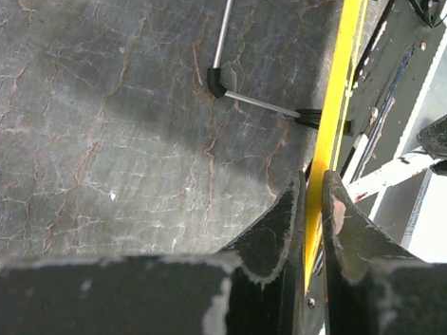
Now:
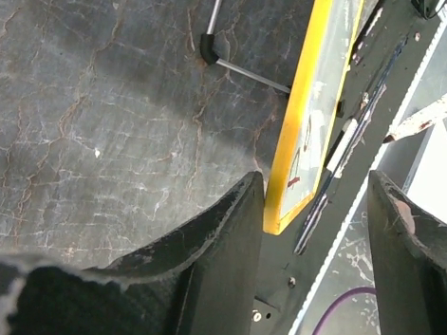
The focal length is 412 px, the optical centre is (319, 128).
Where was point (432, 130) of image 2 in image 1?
hidden
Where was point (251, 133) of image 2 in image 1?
[263, 160]
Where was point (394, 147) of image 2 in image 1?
hidden
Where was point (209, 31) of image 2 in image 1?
[215, 65]
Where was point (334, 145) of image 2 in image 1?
[345, 163]
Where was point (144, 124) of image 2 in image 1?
[157, 163]
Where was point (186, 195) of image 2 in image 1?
[202, 228]
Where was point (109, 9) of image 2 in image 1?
[116, 53]
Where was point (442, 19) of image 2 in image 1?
out of view
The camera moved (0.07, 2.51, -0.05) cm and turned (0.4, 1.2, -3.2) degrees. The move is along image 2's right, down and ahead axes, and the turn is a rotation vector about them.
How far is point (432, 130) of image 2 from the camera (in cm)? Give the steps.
Match in image 1: hidden, so can't triangulate
Estimated depth ≈ 56.7 cm
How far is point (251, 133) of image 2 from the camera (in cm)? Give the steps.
Match in image 1: (263, 160)
Lens distortion: small
With the camera's turn undone = (263, 160) rotated by (-0.4, -1.2, 3.2) degrees = (252, 160)
Shift in y = 160 - 133 = 27 px
Pixels from centre = 160 - 128 = 32 px
Depth = (focal length × move down - pixels from centre × move ahead) / shift = (412 × 2.51 - 32 × (-0.05)) / 27 = (1034.12 - (-1.6)) / 27 = 1035.72 / 27 = 38.4 cm
